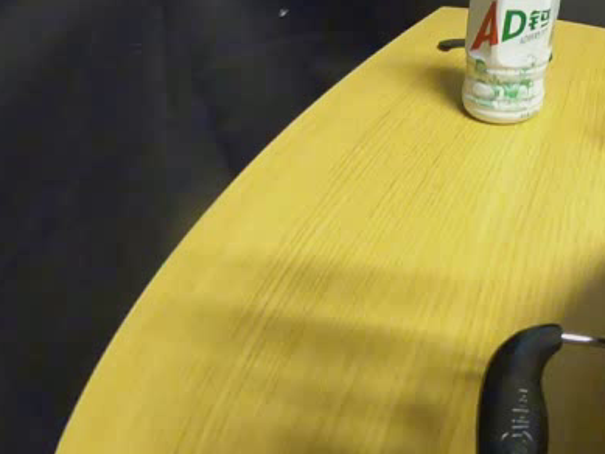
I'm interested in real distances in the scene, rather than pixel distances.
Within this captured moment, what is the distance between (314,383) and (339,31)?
0.63 meters

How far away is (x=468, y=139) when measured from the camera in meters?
0.34

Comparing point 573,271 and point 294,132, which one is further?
point 294,132

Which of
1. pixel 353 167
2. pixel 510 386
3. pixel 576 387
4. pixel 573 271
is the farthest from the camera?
pixel 353 167

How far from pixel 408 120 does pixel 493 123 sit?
6.6 cm

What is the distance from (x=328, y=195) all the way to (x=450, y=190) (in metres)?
0.08

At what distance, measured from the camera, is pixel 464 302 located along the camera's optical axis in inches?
9.31

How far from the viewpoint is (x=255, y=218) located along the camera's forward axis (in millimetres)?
323

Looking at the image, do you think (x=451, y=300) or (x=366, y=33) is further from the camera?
(x=366, y=33)

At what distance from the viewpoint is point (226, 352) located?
0.823 ft

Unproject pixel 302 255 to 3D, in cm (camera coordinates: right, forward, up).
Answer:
(0.0, 28.9, -1.8)

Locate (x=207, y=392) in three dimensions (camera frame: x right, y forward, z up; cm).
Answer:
(-5.4, 23.6, -8.6)

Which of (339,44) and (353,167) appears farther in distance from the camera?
(339,44)

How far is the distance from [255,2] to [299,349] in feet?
2.12

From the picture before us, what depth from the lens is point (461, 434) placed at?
185 mm

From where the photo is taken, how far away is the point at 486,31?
1.032 ft

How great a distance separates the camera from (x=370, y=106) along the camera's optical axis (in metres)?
0.41

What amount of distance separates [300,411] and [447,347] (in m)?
0.08

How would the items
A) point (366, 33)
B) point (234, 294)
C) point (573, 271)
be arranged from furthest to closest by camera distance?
point (366, 33), point (234, 294), point (573, 271)

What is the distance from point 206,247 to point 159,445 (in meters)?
0.14

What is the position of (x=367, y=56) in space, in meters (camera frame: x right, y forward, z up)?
(0.071, 0.716, 0.286)

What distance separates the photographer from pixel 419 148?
1.135ft

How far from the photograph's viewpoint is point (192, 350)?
258mm
